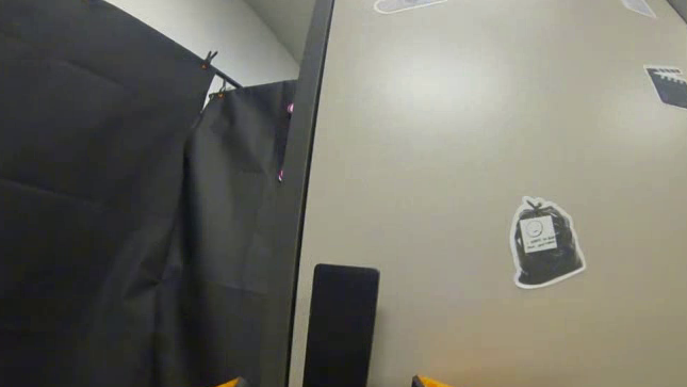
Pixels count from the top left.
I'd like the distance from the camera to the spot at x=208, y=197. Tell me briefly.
86.9 centimetres from the camera.
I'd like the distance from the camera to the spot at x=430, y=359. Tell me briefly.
15.9 centimetres from the camera.
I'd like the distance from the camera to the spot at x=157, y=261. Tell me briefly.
76.7 centimetres from the camera.
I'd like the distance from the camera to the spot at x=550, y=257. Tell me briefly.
15.9 centimetres from the camera.
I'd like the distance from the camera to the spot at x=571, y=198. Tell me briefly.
16.6 centimetres from the camera.
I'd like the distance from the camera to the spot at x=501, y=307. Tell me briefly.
15.8 centimetres from the camera.
